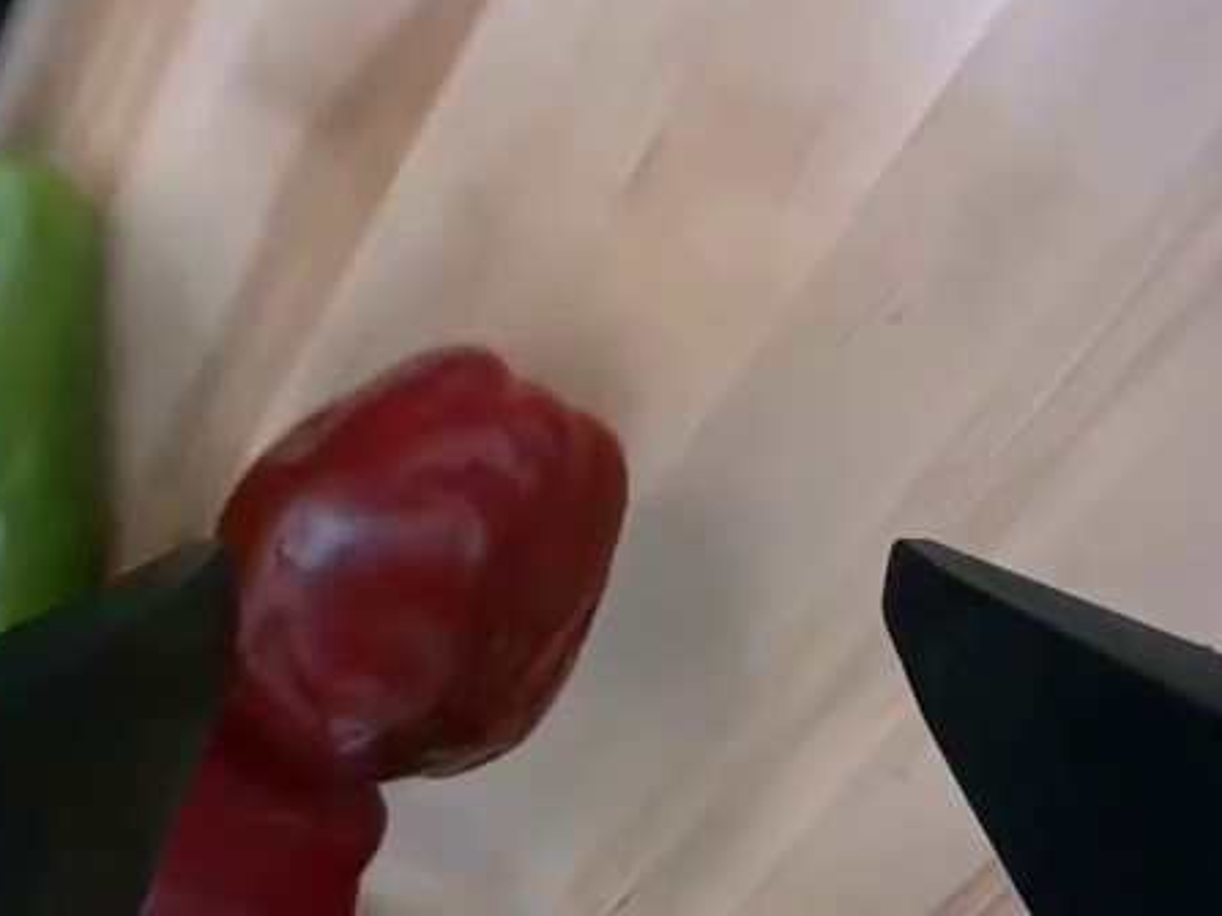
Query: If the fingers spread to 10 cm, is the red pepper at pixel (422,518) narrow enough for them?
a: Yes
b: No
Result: a
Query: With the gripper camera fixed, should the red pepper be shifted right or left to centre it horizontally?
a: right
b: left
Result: a
